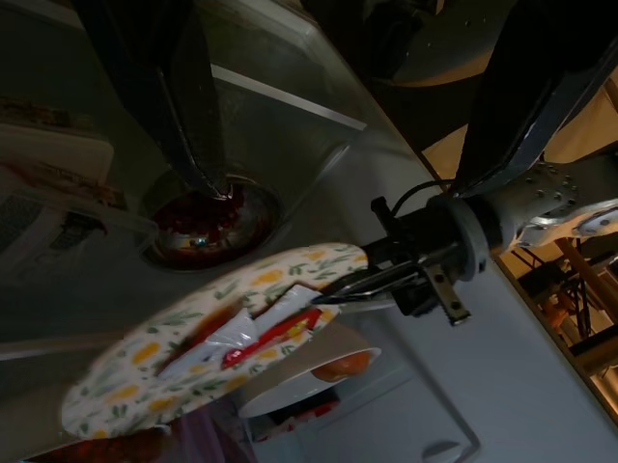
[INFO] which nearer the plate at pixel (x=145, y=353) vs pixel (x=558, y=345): The plate at pixel (x=145, y=353)
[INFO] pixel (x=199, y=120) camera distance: 8.4 cm
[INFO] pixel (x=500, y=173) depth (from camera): 8.6 cm
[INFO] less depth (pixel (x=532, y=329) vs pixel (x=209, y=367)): Pixel (x=209, y=367)
